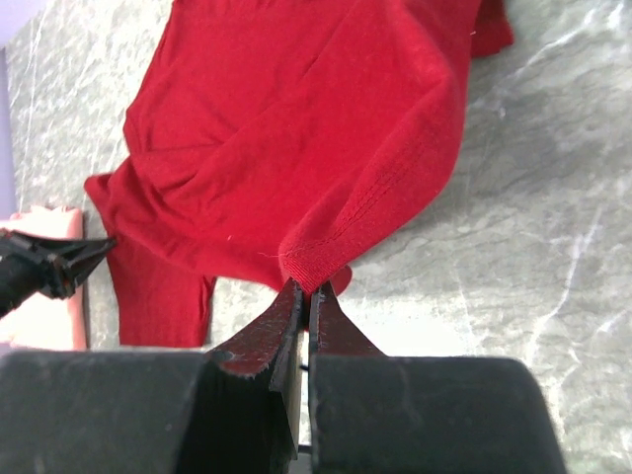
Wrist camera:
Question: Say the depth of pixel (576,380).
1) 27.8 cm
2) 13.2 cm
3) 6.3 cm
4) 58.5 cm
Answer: 1

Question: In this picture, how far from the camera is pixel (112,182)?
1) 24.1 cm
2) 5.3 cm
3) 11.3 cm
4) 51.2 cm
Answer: 4

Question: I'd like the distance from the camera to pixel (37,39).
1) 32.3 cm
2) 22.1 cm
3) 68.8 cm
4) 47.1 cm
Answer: 3

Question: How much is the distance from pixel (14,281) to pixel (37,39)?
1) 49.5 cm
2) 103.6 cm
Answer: 1

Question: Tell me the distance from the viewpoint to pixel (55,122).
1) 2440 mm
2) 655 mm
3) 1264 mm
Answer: 2

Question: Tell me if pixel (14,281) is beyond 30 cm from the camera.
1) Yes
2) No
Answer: 1

